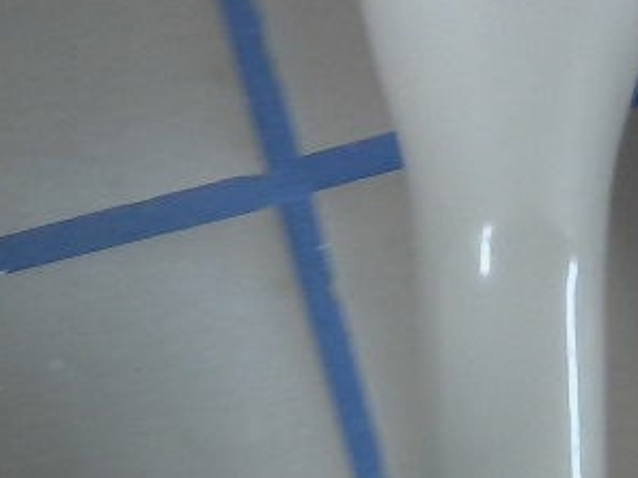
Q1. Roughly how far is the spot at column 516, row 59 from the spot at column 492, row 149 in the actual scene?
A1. My estimate is 10 millimetres.

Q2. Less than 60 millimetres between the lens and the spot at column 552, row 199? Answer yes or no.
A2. No.

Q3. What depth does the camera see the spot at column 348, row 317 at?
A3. Depth: 276 millimetres.

